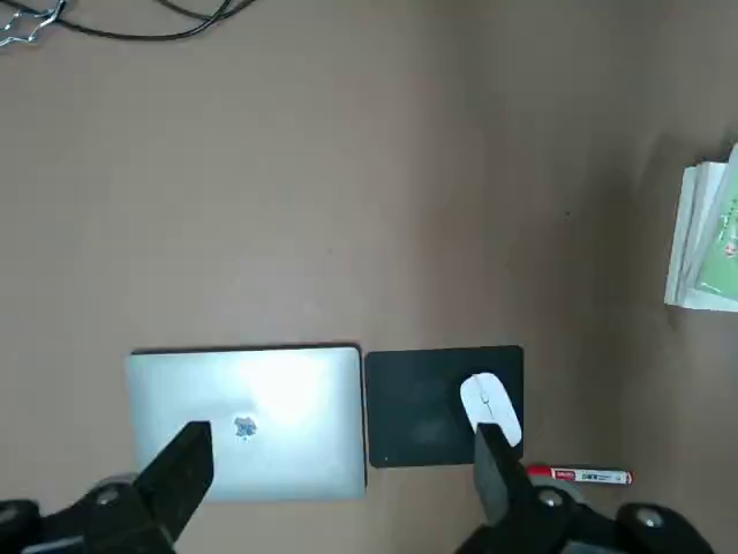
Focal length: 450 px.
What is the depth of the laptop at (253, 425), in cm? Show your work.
Real span ≈ 30.5 cm
Endpoints: (134, 429), (362, 422)
Span in the image = √((362 - 134)² + (429 - 422)²) = 228 px
Distance = focal length × real span / span in the image = 450 × 30.5 / 228 = 60.2 cm
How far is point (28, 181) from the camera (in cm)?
55.5
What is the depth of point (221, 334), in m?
0.583
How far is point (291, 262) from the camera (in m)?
0.570
